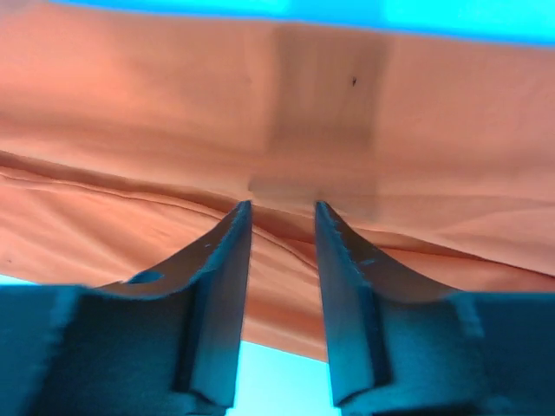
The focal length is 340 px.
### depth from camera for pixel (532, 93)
11.7 centimetres.

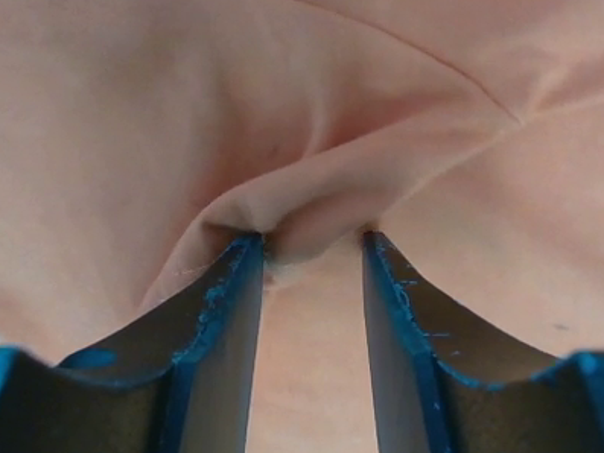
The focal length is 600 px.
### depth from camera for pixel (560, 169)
12.9 centimetres.

